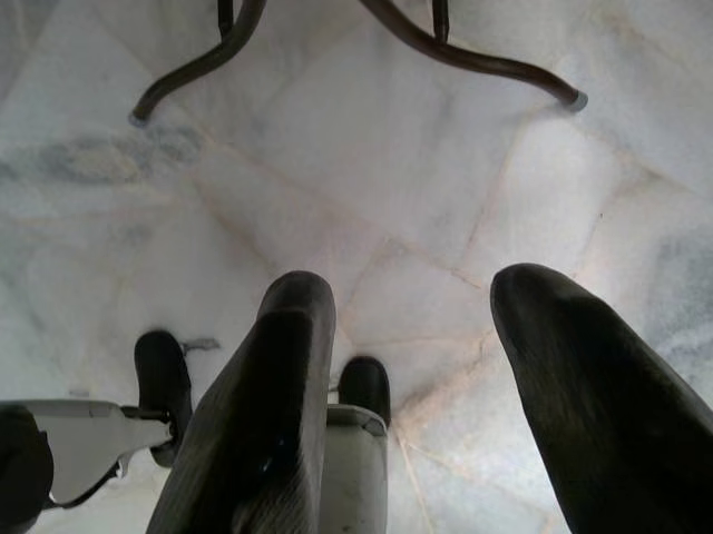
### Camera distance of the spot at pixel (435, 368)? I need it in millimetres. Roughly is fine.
623

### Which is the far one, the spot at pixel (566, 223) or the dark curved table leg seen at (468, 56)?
spot at pixel (566, 223)

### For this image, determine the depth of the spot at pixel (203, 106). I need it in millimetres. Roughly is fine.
662

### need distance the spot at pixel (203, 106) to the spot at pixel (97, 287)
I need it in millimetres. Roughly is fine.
313

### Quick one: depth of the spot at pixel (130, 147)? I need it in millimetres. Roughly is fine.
671

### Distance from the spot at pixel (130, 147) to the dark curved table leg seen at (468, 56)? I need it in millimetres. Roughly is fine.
495

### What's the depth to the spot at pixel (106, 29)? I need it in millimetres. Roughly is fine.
681

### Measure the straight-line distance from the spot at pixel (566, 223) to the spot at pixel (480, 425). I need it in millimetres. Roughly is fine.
300

